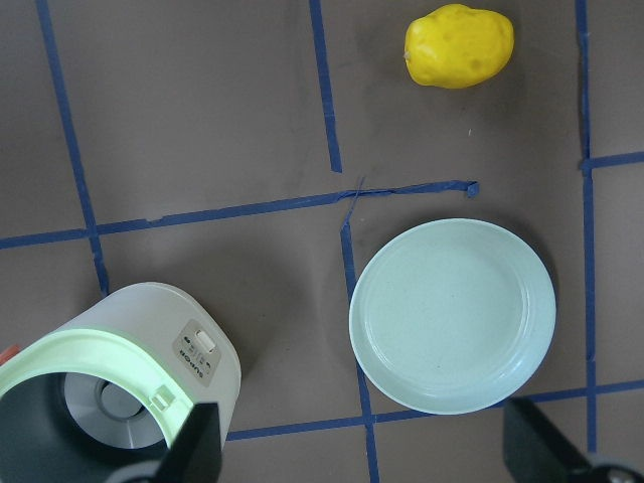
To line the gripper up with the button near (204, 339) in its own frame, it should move 11.1cm left and 4.8cm down.
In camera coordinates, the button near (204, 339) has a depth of 38.6cm.
